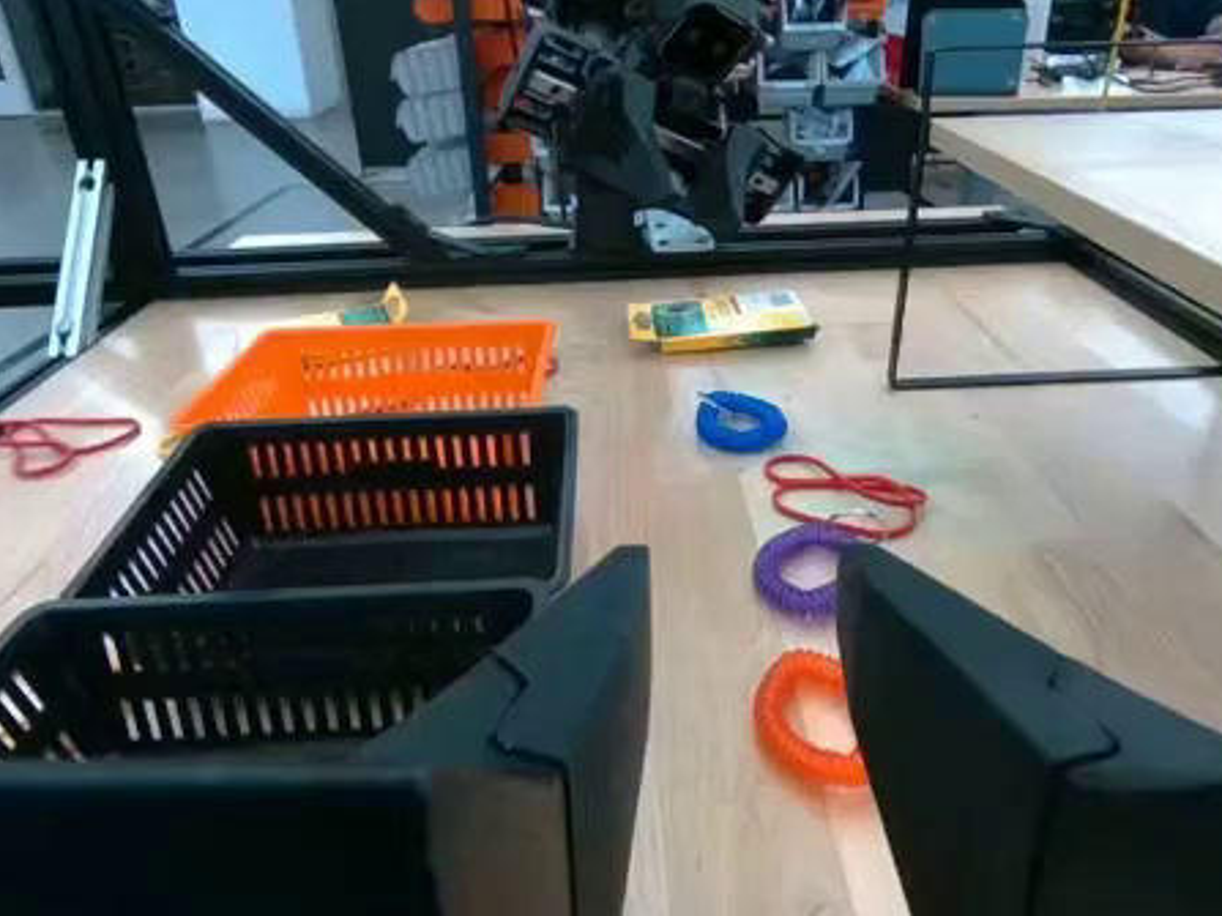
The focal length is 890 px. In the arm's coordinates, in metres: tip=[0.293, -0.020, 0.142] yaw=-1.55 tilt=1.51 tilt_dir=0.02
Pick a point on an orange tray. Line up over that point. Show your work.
Orange tray: at (392, 367)
Going straight down, the gripper lands: below the image
Offset right in the image ≈ -0.152 m
Offset up in the image ≈ 0.346 m
Image right, in the arm's axes = (cos(yaw), sin(yaw)) = (cos(-1.55), sin(-1.55)) = (0.021, -1.000)
Image up, in the arm's axes = (-sin(yaw), cos(yaw)) = (1.000, 0.021)
Move = offset right · image right + offset up · image up = -0.152 · (0.021, -1.000) + 0.346 · (1.000, 0.021) = (0.343, 0.159) m
Target = tip + move = (0.293, -0.020) + (0.343, 0.159) = (0.636, 0.139) m
Length of the move = √(0.343² + 0.159²) = 0.378 m
Already lined up (within 0.02 m)? 0.378 ≥ 0.02, so no
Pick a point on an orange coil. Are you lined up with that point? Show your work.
Orange coil: at (824, 766)
Going straight down, the gripper lands: below the image
Offset right in the image ≈ 0.037 m
Offset up in the image ≈ 0.106 m
Image right, in the arm's axes = (cos(yaw), sin(yaw)) = (cos(-1.55), sin(-1.55)) = (0.021, -1.000)
Image up, in the arm's axes = (-sin(yaw), cos(yaw)) = (1.000, 0.021)
Move = offset right · image right + offset up · image up = 0.037 · (0.021, -1.000) + 0.106 · (1.000, 0.021) = (0.107, -0.035) m
Target = tip + move = (0.293, -0.020) + (0.107, -0.035) = (0.400, -0.055) m
Length of the move = √(0.107² + (-0.035)²) = 0.113 m
Lined up (within 0.02 m)? 0.113 ≥ 0.02, so no
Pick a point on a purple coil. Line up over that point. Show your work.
Purple coil: at (810, 602)
Going straight down, the gripper lands: below the image
Offset right in the image ≈ 0.045 m
Offset up in the image ≈ 0.183 m
Image right, in the arm's axes = (cos(yaw), sin(yaw)) = (cos(-1.55), sin(-1.55)) = (0.021, -1.000)
Image up, in the arm's axes = (-sin(yaw), cos(yaw)) = (1.000, 0.021)
Move = offset right · image right + offset up · image up = 0.045 · (0.021, -1.000) + 0.183 · (1.000, 0.021) = (0.184, -0.041) m
Target = tip + move = (0.293, -0.020) + (0.184, -0.041) = (0.477, -0.061) m
Length of the move = √(0.184² + (-0.041)²) = 0.189 m
Already lined up (within 0.02 m)? 0.189 ≥ 0.02, so no
